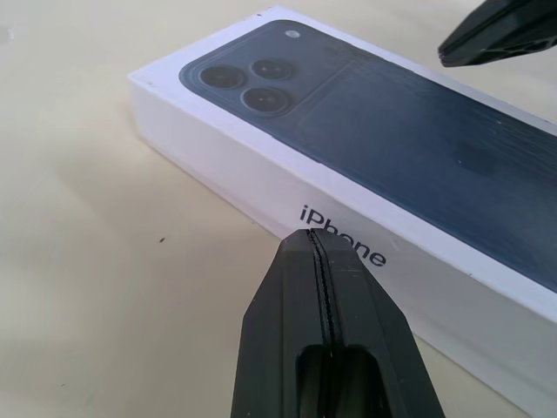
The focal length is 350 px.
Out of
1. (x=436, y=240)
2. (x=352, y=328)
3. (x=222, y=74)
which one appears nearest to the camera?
(x=352, y=328)

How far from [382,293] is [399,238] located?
0.022m

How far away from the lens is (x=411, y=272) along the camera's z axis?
0.090 metres

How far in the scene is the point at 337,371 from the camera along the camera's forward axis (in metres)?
0.061

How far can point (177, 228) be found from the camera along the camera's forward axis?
12.2 cm

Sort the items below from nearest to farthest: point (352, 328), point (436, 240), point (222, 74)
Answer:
point (352, 328)
point (436, 240)
point (222, 74)

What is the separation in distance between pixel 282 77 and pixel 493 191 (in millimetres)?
80

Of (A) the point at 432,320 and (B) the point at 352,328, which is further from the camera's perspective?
(A) the point at 432,320

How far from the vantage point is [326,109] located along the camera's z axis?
117 mm

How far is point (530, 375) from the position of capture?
9.2cm

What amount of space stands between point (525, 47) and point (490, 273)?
10.7cm

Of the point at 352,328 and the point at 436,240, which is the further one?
the point at 436,240

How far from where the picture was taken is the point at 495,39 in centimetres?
13.4

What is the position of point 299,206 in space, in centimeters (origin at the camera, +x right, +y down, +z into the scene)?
(0.6, -0.1, 10.3)

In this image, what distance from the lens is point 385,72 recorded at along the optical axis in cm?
13.7

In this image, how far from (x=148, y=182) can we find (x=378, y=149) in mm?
85

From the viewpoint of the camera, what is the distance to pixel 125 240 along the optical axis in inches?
4.55

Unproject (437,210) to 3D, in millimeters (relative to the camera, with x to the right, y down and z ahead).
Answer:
(42, 0, 91)

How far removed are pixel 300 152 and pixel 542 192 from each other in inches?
2.97

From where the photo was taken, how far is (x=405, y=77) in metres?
0.136

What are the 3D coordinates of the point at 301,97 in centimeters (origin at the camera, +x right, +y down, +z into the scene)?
(0.8, -3.9, 12.0)
